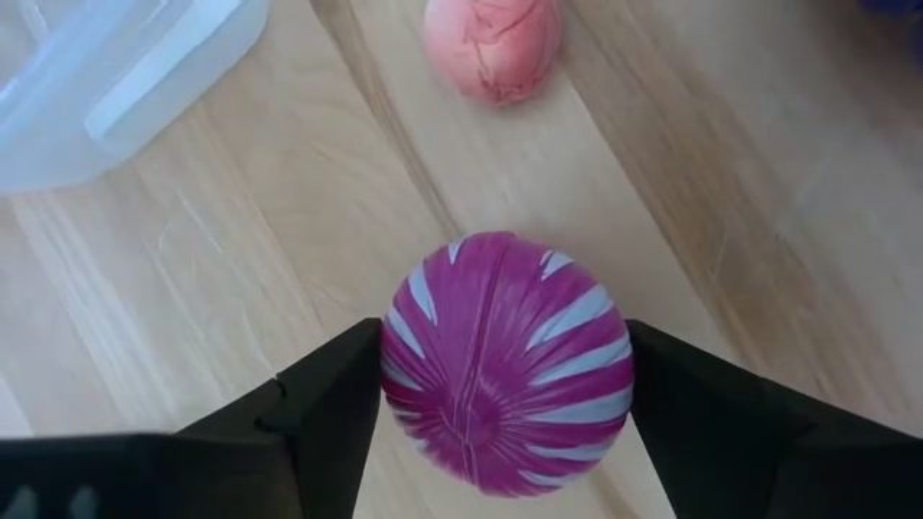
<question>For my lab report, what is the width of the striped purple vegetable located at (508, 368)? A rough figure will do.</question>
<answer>5 cm</answer>
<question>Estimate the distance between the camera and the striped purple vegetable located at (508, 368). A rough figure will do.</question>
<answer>8 cm</answer>
